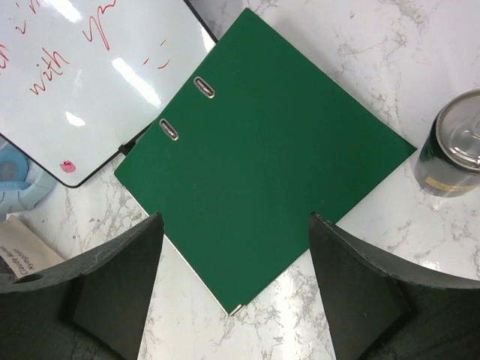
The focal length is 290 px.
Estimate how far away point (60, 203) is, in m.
0.643
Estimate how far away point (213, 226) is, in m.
0.407
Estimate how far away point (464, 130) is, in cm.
19.0
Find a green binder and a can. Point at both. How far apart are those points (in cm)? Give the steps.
Green binder: at (260, 144), depth ≈ 38.6 cm
Can: at (447, 168), depth ≈ 20.5 cm
Gap across the image ≈ 12.5 cm
Depth gap = 38.6 - 20.5 = 18.1 cm
Total distance = √(gap across the image² + depth gap²) = √(12.5² + 18.1²) = 22.0 cm
